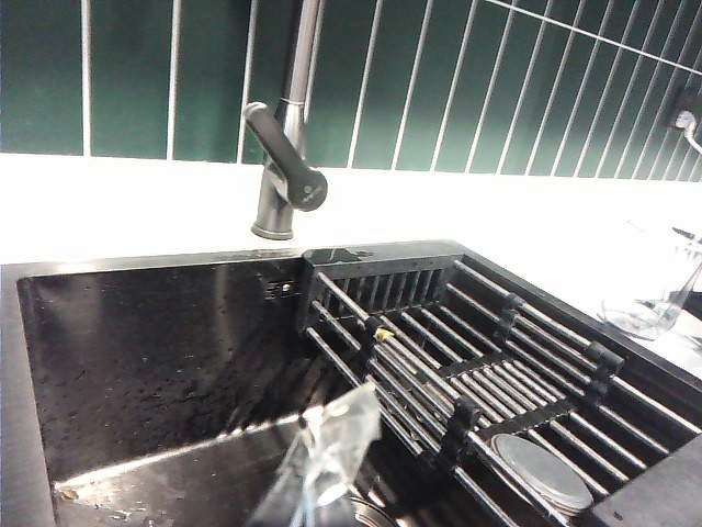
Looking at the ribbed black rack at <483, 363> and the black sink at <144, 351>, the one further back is the ribbed black rack.
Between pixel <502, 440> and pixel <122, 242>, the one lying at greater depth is pixel <122, 242>.
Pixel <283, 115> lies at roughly four hundred ninety millimetres from the camera.
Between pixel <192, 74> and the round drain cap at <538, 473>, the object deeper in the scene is pixel <192, 74>.
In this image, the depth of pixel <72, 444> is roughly four hundred thirty-eight millimetres.
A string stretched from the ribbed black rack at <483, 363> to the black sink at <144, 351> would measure three hundred twenty-six millimetres.
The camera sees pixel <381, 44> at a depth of six hundred ten millimetres.
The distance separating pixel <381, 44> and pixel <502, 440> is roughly four hundred seventy-one millimetres.
